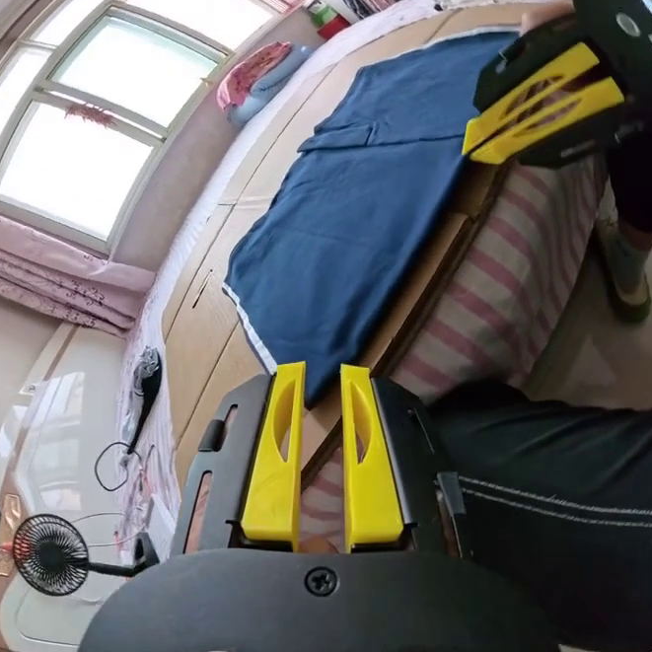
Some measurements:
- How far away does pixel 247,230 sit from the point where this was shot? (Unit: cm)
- Pixel 247,230 sits about 86.2 cm away.
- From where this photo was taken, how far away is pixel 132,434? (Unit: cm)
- About 112.8 cm.
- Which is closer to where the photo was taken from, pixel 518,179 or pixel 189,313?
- Looks like pixel 518,179.
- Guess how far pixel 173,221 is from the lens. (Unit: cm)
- 282.2 cm from the camera.
